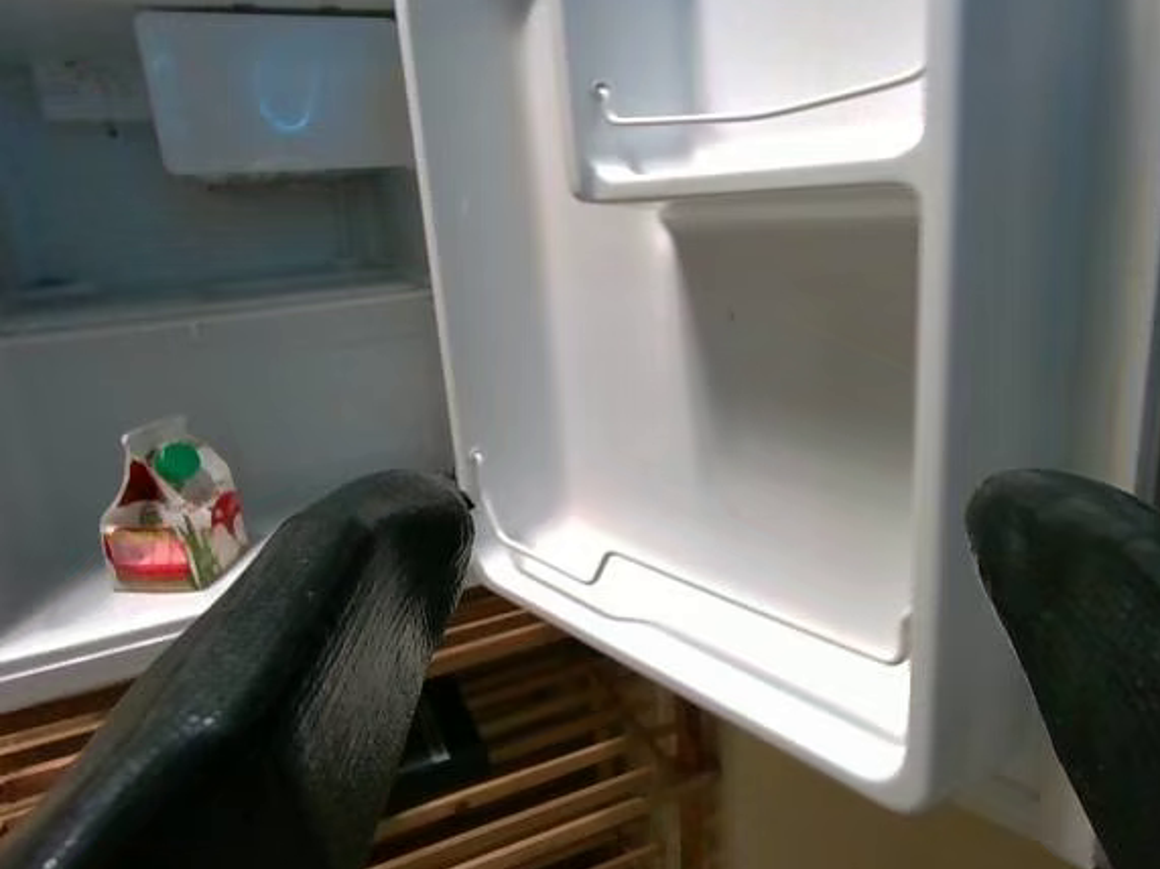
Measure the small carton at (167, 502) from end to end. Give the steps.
Actual size ≈ 12.0 cm
Edge pixels: (154, 422), (183, 590)
Size in the image = √((183 − 154)² + (590 − 422)²) = 170 px
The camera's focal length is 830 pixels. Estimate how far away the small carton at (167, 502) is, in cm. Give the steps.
Distance from the camera = focal length × actual size / size in the image = 830 × 12.0 / 170 = 58.6 cm
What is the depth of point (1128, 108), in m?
0.250
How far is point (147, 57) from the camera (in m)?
0.547
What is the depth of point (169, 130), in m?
0.560
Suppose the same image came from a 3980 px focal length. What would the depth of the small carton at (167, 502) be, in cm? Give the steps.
Distance from the camera = focal length × actual size / size in the image = 3980 × 12.0 / 170 = 280.9 cm
